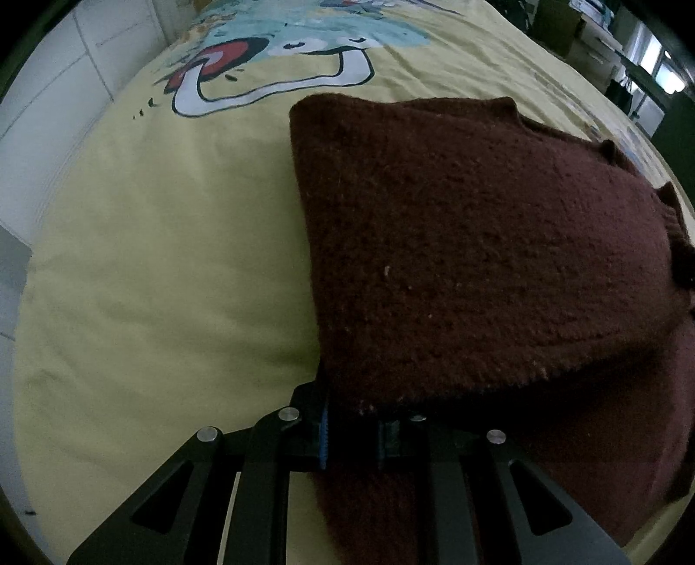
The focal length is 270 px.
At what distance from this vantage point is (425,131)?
124 mm

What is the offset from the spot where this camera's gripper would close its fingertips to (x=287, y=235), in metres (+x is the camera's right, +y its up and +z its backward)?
(-0.034, 0.066, -0.010)

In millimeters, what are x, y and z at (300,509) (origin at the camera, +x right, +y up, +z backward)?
(-23, -102, -94)

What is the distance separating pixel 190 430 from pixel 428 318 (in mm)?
127

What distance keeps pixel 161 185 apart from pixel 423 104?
8.38 inches

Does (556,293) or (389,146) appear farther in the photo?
(389,146)

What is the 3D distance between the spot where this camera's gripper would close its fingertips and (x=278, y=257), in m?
0.065

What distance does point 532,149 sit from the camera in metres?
0.135

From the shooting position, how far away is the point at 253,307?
0.127 meters

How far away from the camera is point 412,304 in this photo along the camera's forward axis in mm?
95

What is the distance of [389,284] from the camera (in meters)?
0.098

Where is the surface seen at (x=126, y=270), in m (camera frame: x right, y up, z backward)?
(-0.157, 0.015, -0.139)

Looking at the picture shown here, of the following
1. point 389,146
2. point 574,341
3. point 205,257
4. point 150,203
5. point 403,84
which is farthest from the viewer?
point 403,84

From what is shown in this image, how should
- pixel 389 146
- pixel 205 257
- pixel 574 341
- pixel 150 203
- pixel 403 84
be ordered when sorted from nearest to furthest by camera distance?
pixel 574 341 → pixel 389 146 → pixel 205 257 → pixel 150 203 → pixel 403 84

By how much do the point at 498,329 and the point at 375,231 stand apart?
6.2cm

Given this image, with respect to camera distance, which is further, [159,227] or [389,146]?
[159,227]

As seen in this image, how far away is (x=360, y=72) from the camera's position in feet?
0.682

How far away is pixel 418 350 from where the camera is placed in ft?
0.291

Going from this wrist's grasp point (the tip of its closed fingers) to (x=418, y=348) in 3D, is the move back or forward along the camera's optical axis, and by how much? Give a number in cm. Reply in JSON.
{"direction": "back", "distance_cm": 4.2}

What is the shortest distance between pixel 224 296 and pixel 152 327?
0.177 feet

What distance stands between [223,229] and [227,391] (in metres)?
0.092

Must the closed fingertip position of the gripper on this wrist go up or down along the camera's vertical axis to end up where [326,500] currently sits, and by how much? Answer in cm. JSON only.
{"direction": "down", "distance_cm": 5.8}

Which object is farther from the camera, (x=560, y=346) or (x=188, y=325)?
(x=188, y=325)

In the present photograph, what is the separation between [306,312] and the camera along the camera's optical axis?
12.5 cm

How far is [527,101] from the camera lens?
0.198 metres

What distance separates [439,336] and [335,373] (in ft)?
0.130

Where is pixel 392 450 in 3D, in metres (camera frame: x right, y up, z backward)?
(0.013, -0.047, -0.069)
